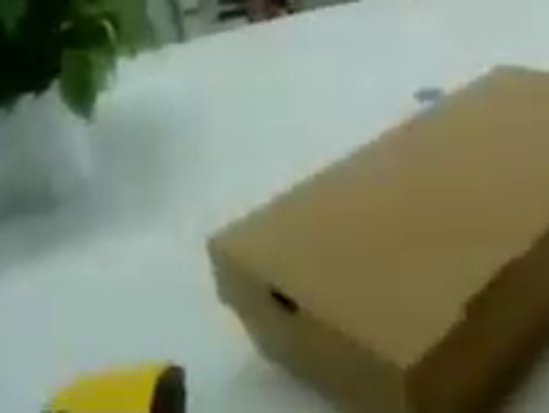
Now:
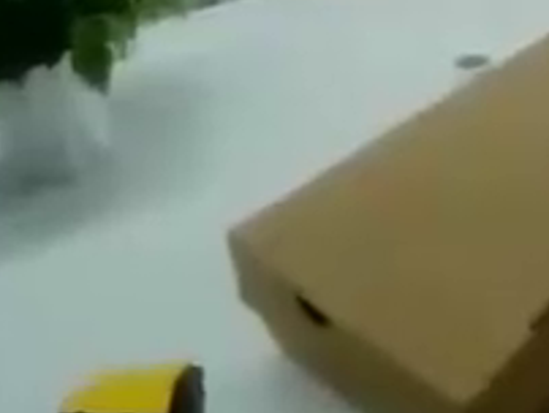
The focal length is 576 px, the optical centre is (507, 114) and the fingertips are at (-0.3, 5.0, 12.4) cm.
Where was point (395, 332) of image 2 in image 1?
[353, 315]
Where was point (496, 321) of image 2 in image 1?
[438, 306]
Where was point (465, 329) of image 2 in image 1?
[411, 311]
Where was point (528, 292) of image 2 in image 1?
[465, 281]
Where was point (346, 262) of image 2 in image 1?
[313, 259]
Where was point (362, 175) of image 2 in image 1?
[329, 188]
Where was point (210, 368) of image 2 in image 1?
[191, 368]
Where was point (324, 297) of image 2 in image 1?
[294, 288]
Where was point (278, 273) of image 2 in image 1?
[253, 271]
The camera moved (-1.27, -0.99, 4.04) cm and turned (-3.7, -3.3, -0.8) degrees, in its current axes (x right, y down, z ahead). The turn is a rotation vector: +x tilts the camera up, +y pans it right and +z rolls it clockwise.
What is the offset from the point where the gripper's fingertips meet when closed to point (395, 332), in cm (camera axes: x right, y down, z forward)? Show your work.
In image 1: (353, 315)
Lens distortion: significant, but it mostly cancels in the depth
Corrected for the turn = (353, 315) rotated by (3.7, 3.3, 0.8) degrees = (388, 270)
Disparity in y = 270 - 332 = -62 px
Pixels from centre = 270 - 114 = 156 px
Depth = (focal length * move down - pixels from centre * move ahead) / disparity = (576 * (-0.99) - 156 * 4.04) / (-62) = (-570.24 - 630.24) / (-62) = -1200.48 / (-62) = 19.4 cm
Right of the camera: about -4.0 cm
Down from the camera: about 7.8 cm
Offset = (right, down, depth) - fingertips = (-4.0, 7.8, 19.4) - (-0.3, 5.0, 12.4) = (-3.7, 2.8, 7.0) cm
Is that point where the fingertips would close? no
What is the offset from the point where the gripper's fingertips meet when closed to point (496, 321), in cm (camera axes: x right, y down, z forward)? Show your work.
In image 1: (438, 306)
Lens distortion: small
Corrected for the turn = (438, 306) rotated by (3.7, 3.3, 0.8) degrees = (470, 264)
Disparity in y = 264 - 321 = -57 px
Pixels from centre = 264 - 114 = 150 px
Depth = (focal length * move down - pixels from centre * move ahead) / disparity = (576 * (-0.99) - 150 * 4.04) / (-57) = (-570.24 - 606) / (-57) = -1176.24 / (-57) = 20.6 cm
Right of the camera: about -0.4 cm
Down from the camera: about 7.8 cm
Offset = (right, down, depth) - fingertips = (-0.4, 7.8, 20.6) - (-0.3, 5.0, 12.4) = (-0.1, 2.8, 8.2) cm
Is that point where the fingertips would close? no
